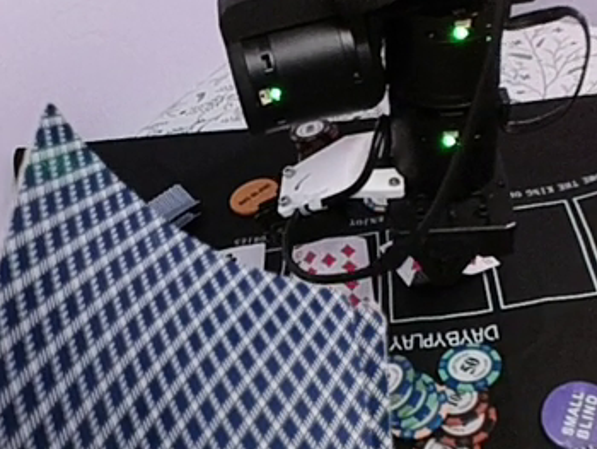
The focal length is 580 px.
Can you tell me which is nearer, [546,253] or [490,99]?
[490,99]

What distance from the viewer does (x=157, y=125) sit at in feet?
2.414

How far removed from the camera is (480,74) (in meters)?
0.241

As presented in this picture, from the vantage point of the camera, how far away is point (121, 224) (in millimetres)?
72

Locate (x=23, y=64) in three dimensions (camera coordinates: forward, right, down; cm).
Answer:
(59.4, -30.9, -18.8)

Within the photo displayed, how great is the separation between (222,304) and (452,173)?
0.622ft

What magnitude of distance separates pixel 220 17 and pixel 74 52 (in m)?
0.494

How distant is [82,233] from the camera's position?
6.7 cm

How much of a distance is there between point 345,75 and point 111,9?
1.758ft

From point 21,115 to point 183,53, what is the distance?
0.809 feet

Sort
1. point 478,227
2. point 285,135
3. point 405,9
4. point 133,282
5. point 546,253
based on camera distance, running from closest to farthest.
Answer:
1. point 133,282
2. point 405,9
3. point 478,227
4. point 546,253
5. point 285,135

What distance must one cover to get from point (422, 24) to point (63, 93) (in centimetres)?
53.3

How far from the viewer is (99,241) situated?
2.68 inches

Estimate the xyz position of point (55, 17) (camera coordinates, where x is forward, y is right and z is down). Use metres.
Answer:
(0.610, -0.278, -0.246)

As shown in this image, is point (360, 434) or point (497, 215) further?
point (497, 215)

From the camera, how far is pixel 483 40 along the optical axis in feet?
0.759

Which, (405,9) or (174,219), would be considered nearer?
(405,9)

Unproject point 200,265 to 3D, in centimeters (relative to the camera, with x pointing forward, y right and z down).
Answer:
(7.9, -1.4, 0.6)

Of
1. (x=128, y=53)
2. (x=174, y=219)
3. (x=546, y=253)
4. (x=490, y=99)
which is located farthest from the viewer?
(x=128, y=53)

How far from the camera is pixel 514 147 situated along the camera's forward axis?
0.489 meters

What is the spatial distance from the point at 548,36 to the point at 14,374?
714 mm

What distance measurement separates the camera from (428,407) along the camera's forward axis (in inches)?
12.57

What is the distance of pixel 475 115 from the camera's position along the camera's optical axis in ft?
0.760
